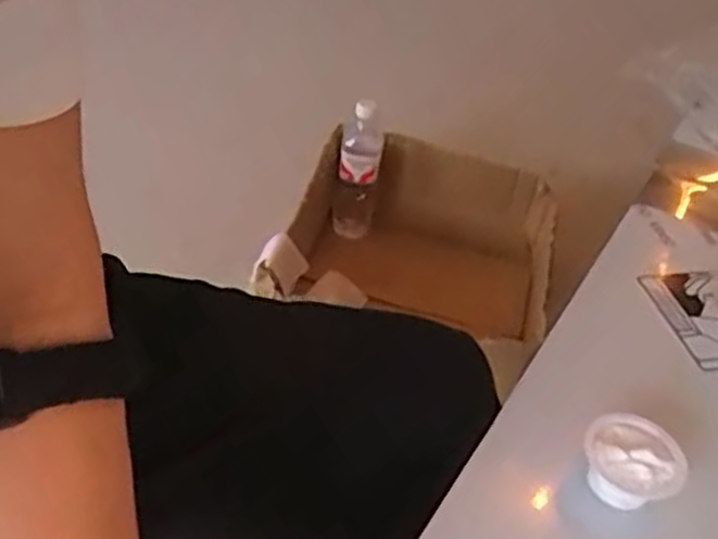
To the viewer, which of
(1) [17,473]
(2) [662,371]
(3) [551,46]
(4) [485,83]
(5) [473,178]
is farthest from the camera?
(5) [473,178]

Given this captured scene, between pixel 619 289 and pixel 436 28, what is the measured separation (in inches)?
26.32

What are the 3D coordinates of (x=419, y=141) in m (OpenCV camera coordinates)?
(0.093, -0.195, 1.262)

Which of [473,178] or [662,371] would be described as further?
[473,178]

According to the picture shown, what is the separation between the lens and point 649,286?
1.970 feet

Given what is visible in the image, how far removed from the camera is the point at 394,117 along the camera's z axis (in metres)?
1.269

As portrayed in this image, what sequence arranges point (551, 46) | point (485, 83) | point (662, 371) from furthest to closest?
point (485, 83)
point (551, 46)
point (662, 371)

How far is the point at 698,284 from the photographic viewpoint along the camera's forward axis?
0.609 meters

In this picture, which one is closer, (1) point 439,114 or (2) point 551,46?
(2) point 551,46

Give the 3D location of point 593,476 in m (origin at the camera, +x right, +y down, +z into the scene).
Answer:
(0.128, 0.113, 0.454)

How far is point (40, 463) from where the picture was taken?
28.9 cm

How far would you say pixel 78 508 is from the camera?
29.3cm

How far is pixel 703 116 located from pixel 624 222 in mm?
237

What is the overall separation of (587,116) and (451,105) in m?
0.271

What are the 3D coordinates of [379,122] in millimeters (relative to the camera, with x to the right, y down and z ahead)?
(32, -231, 1291)

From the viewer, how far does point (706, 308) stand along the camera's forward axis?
58.7 cm

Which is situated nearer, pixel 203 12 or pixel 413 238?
pixel 413 238

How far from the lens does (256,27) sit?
153.3 centimetres

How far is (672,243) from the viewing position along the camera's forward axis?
64.9 centimetres

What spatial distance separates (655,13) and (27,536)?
0.955 m

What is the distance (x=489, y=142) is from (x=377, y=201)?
233mm

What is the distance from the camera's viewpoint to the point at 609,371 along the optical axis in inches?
24.69

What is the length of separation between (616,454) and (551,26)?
67.4 centimetres
